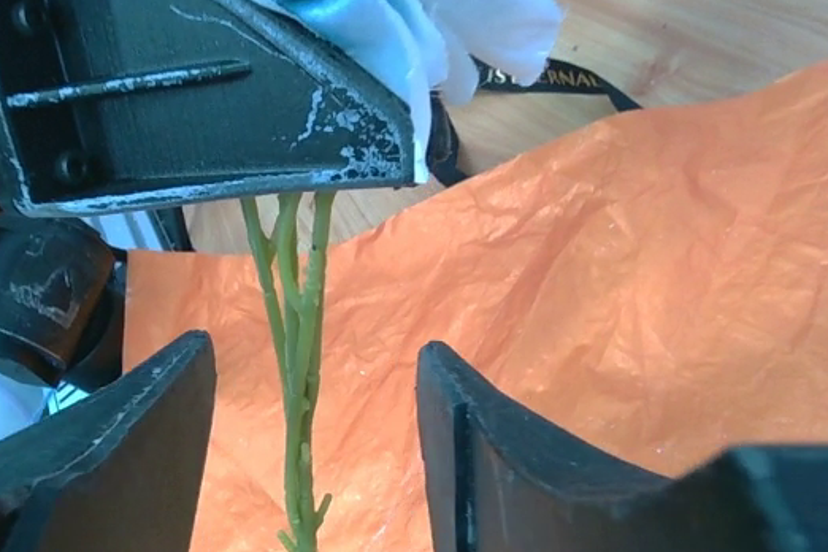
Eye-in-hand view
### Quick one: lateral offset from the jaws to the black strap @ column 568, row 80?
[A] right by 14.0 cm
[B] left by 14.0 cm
[A]

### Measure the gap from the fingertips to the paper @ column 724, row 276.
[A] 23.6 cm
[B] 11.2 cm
[A]

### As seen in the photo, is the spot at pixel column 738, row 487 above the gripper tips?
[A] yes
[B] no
[B]

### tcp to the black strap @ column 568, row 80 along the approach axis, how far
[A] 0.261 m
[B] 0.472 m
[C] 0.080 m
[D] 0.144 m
[A]

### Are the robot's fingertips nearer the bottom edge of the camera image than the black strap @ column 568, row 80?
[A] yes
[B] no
[A]

